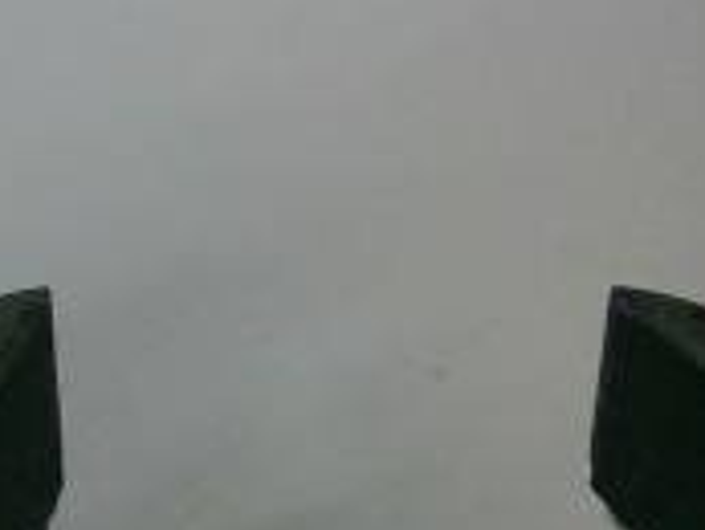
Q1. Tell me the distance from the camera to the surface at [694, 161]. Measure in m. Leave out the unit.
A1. 0.227

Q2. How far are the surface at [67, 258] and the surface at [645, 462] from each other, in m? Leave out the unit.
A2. 0.115

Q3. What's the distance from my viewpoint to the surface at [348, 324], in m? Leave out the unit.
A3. 0.172

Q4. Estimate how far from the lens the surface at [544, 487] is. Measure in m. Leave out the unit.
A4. 0.158

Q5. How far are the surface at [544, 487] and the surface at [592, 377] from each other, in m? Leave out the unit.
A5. 0.028

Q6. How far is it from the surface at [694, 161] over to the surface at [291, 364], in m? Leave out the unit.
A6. 0.122

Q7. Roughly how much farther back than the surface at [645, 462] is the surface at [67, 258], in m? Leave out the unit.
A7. 0.073

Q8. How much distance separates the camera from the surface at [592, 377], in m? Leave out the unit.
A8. 0.177

